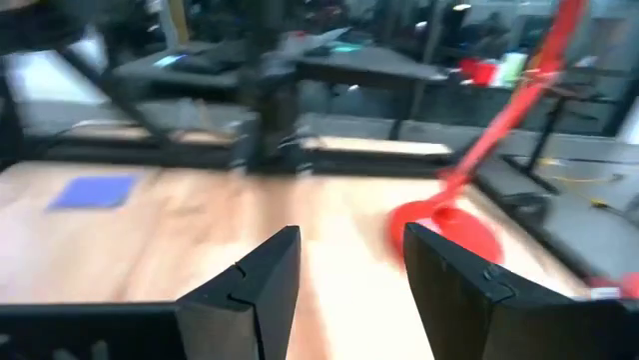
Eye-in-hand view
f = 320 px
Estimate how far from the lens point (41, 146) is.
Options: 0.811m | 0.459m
0.459m

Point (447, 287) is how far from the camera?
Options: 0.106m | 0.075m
0.075m

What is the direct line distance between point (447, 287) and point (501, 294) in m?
0.016m

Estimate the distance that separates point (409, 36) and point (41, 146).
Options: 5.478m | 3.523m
3.523m

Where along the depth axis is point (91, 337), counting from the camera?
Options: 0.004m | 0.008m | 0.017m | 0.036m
0.036m

